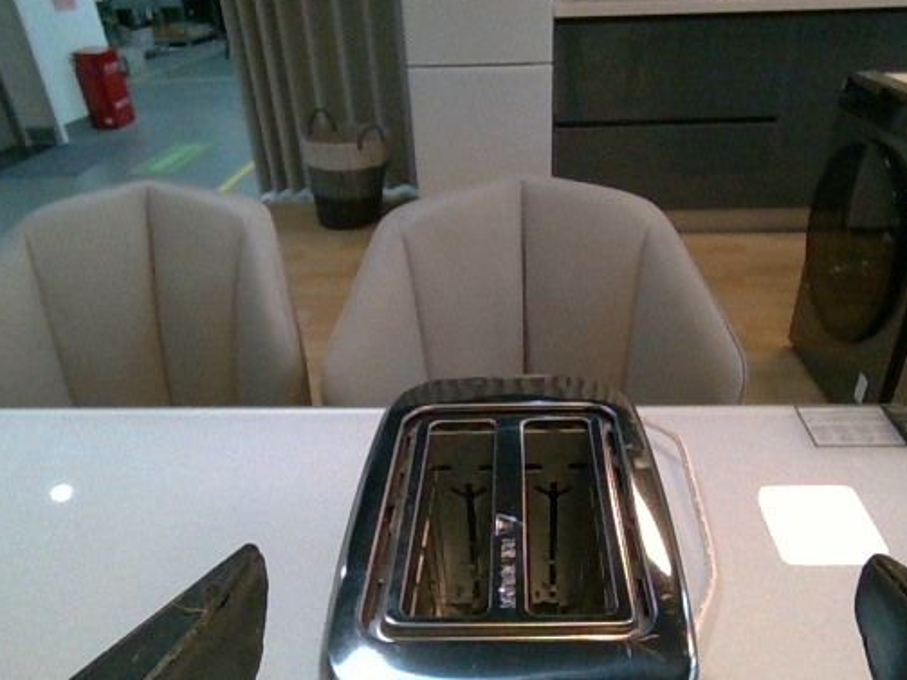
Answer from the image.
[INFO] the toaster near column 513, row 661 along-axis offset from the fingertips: 11.3 cm
